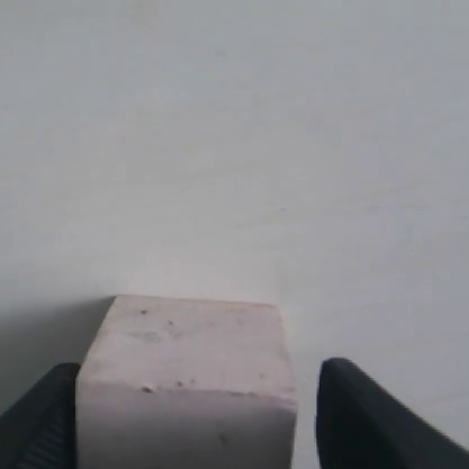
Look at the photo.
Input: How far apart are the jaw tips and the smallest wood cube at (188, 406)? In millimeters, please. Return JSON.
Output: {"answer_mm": 22}
